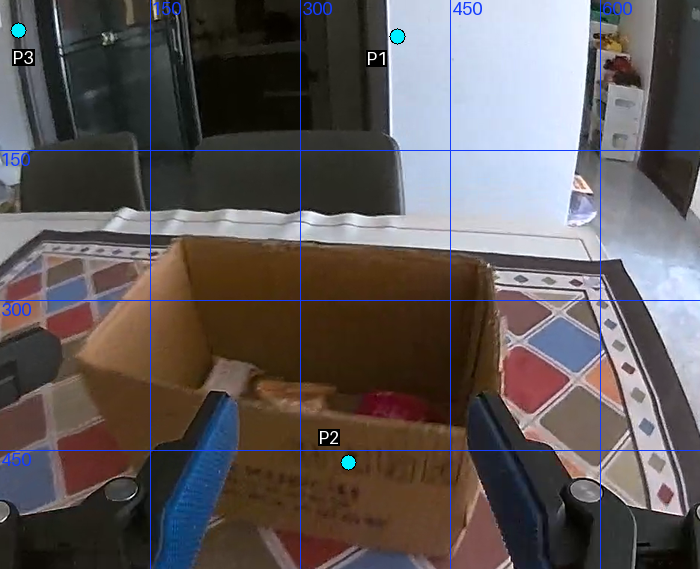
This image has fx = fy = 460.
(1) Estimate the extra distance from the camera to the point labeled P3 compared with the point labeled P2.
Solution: 1.13 m
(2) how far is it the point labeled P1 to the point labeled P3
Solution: 1.57 m
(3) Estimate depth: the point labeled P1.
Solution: 1.19 m
